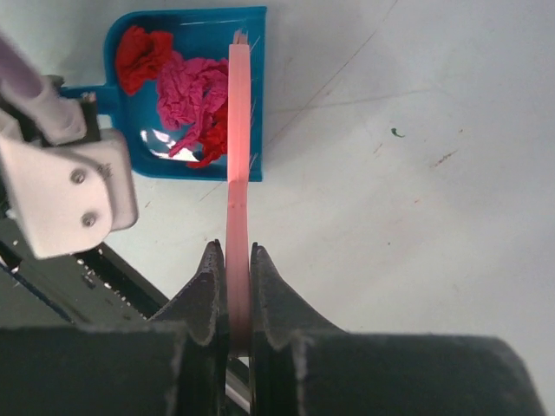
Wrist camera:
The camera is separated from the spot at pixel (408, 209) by 33.2 centimetres.
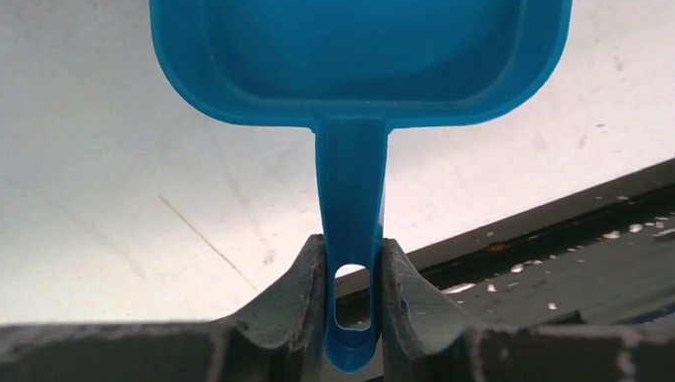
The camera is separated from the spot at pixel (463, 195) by 21.3 centimetres.
